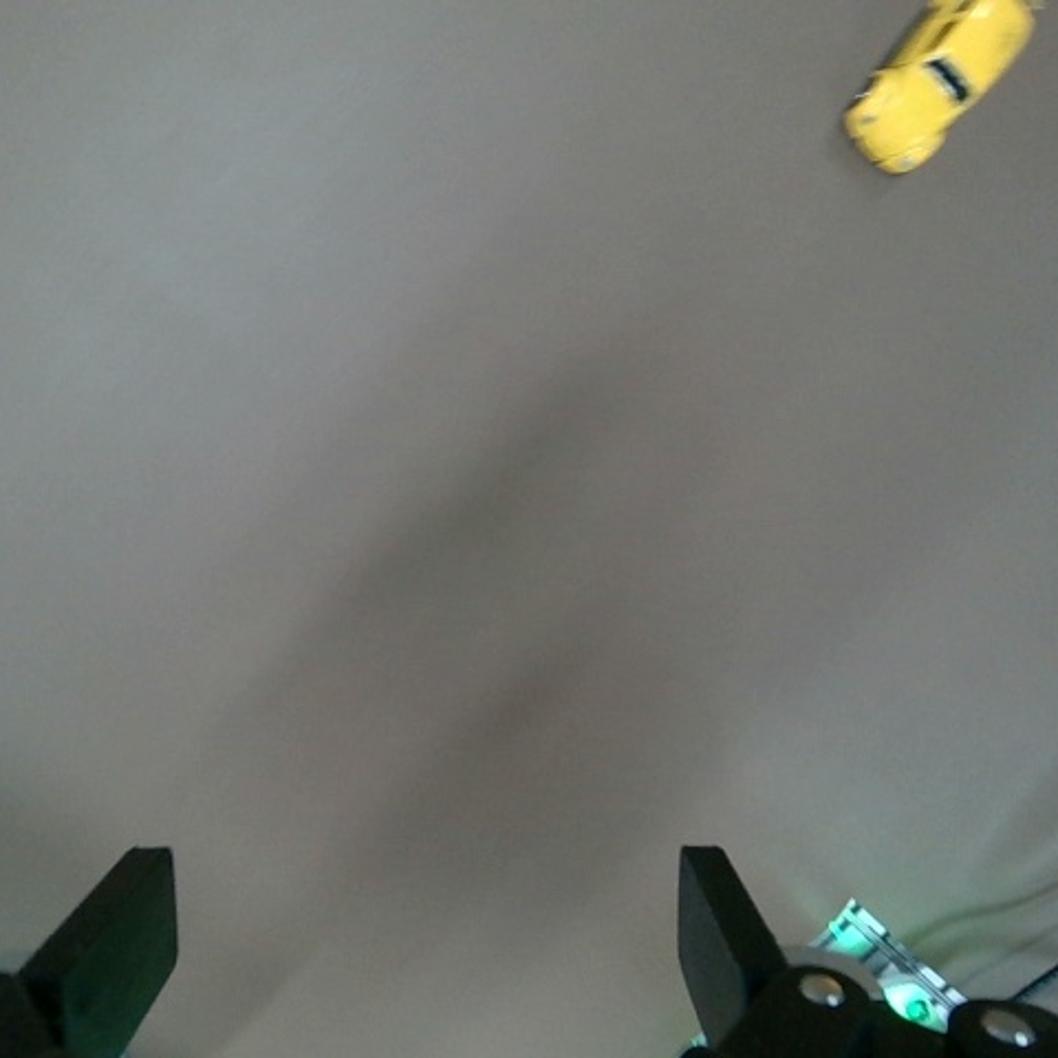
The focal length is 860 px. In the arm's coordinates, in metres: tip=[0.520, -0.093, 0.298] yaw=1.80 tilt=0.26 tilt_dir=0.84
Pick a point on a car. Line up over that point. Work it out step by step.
Car: pixel (937, 84)
Where the gripper would land: (374, 486)
Gap right in the picture ≈ 0.286 m
Gap up in the picture ≈ 0.194 m
Picture right, in the arm's axes = (cos(yaw), sin(yaw)) = (cos(1.80), sin(1.80)) = (-0.227, 0.974)
Picture up, in the arm's axes = (-sin(yaw), cos(yaw)) = (-0.974, -0.227)
Move = gap right · picture right + gap up · picture up = 0.286 · (-0.227, 0.974) + 0.194 · (-0.974, -0.227) = (-0.254, 0.235) m
Target = tip + move = (0.520, -0.093) + (-0.254, 0.235) = (0.266, 0.142) m
Length of the move = √((-0.254)² + 0.235²) = 0.346 m
Lined up to begin with (within 0.02 m)? 0.346 ≥ 0.02, so no
